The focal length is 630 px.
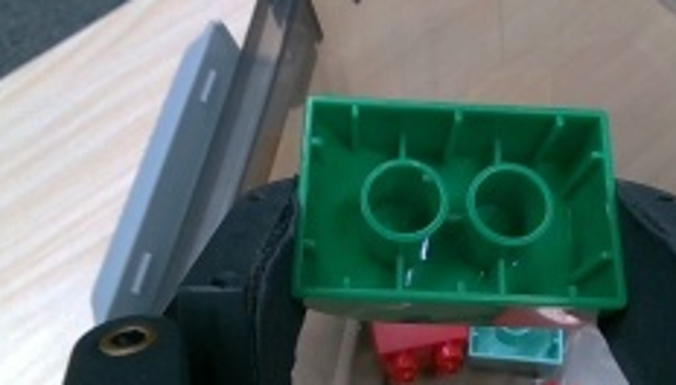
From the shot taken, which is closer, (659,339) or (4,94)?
(659,339)

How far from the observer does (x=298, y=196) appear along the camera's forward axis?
0.323 ft

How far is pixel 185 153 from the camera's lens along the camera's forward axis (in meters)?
0.163

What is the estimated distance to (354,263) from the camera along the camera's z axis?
0.323 ft

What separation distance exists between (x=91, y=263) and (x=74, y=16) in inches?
42.22

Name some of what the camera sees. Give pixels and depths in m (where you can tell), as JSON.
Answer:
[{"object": "teal brick", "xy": [520, 348], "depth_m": 0.212}, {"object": "green building brick", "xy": [458, 205]}]

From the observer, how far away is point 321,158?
103 millimetres

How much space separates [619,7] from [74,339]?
0.770ft

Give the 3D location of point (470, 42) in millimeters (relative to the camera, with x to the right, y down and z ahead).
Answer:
(42, -47, 197)

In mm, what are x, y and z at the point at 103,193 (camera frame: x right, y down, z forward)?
(-103, 1, 293)

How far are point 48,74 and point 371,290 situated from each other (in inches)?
11.41

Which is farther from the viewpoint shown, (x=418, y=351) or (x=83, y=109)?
(x=83, y=109)

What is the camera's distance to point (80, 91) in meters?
0.320

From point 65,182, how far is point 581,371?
0.772ft

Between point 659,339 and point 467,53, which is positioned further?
point 467,53

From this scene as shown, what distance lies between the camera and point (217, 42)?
176mm

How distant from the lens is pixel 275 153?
0.530ft

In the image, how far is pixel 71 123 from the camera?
312 millimetres
